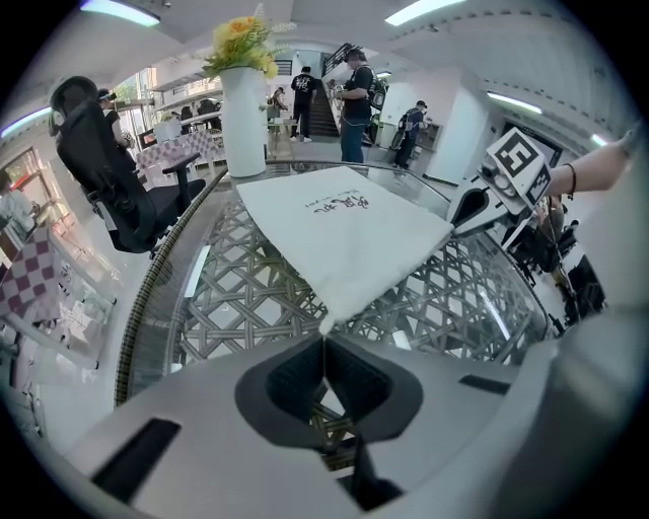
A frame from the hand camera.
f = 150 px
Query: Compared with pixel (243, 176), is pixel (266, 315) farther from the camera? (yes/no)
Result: no
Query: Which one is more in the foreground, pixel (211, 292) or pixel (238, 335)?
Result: pixel (238, 335)
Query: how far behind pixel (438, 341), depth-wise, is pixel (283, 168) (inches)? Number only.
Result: 9.7
